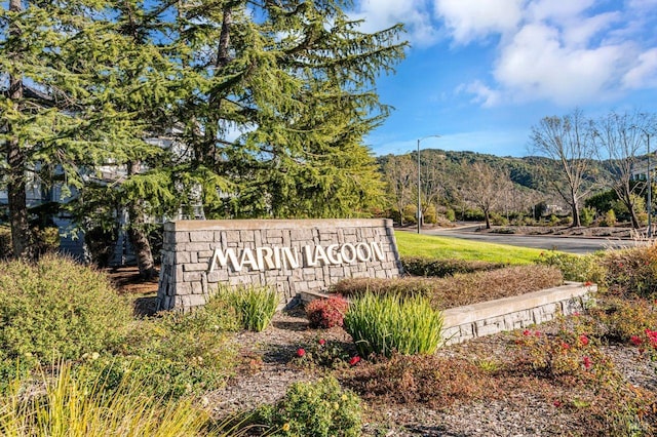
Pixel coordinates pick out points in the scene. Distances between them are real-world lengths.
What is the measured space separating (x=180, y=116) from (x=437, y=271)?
782 centimetres

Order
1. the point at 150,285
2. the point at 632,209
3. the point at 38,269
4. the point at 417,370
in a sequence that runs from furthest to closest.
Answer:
the point at 632,209, the point at 150,285, the point at 38,269, the point at 417,370

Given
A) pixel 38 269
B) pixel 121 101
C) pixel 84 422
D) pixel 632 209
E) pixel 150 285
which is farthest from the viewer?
pixel 632 209

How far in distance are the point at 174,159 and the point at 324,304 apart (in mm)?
7959

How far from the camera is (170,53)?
12070mm

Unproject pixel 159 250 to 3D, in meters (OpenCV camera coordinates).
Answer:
(-6.66, 1.27, 16.73)

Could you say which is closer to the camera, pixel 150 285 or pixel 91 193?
pixel 91 193

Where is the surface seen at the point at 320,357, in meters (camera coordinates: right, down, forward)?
(-0.09, 1.68, 5.12)

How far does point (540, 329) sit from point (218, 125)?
899cm

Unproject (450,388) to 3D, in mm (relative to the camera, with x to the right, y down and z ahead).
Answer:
(1158, 1617, 4039)

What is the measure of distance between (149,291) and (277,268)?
492 cm

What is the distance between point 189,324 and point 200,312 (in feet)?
1.46

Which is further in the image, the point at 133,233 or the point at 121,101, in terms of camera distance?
the point at 133,233

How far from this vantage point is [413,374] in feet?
13.8

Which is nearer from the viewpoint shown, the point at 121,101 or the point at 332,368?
the point at 332,368

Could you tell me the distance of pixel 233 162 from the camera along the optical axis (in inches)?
464

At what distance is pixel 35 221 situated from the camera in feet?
45.7

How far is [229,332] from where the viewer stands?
6266 mm

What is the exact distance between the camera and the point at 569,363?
449 cm

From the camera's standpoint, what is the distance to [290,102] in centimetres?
1094

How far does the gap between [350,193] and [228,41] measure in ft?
19.7

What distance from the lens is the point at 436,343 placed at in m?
5.14

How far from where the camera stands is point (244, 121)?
39.4 feet
